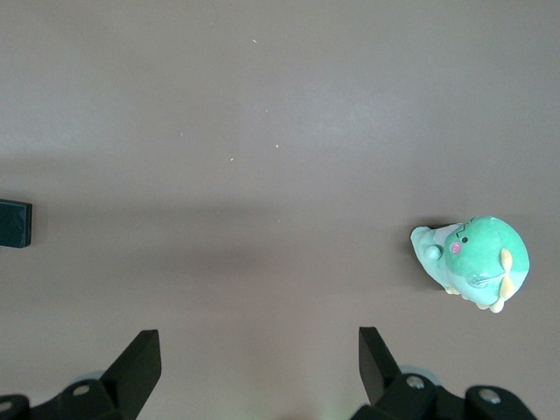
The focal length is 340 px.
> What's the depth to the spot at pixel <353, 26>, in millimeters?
562
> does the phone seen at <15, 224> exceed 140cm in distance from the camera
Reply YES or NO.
NO.
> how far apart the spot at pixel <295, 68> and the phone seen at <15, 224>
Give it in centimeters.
57.5
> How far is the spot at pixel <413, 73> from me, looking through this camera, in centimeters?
57.1
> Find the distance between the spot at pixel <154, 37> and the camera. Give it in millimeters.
572
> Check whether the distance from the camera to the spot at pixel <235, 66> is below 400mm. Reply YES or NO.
NO.
